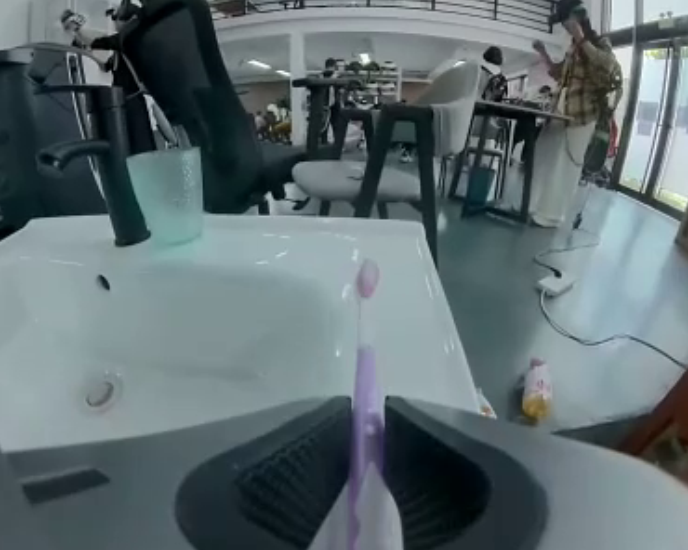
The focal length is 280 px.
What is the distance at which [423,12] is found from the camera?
367.0 cm

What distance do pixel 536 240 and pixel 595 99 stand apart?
0.977 meters

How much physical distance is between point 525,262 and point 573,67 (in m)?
1.307

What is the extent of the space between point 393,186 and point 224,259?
491 mm

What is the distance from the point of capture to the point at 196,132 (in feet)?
2.585

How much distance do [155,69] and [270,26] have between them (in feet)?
17.579

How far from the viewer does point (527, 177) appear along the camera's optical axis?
157.3 centimetres

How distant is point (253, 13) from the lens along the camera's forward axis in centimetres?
400.5

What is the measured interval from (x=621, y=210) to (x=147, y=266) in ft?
12.517

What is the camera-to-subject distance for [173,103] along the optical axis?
2.364 ft

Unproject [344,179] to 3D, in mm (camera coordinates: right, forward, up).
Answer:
(0, 694, 243)

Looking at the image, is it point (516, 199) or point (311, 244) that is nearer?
point (311, 244)

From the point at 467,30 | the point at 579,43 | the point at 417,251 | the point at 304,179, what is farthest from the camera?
the point at 467,30

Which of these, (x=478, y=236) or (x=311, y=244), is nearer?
(x=311, y=244)

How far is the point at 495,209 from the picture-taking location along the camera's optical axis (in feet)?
5.989

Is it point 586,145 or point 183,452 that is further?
point 586,145

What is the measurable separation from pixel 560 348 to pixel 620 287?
2.434ft

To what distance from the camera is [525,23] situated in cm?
349.2

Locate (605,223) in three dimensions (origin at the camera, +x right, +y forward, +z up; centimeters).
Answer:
(222.6, 181.1, 42.3)

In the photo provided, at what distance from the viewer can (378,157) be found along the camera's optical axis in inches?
22.44

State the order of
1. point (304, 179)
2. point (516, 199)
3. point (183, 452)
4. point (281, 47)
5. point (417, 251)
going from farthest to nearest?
point (281, 47), point (516, 199), point (304, 179), point (417, 251), point (183, 452)

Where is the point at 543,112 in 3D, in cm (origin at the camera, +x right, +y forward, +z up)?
(112.8, 123.3, 93.3)

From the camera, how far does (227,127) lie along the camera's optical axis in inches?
29.97
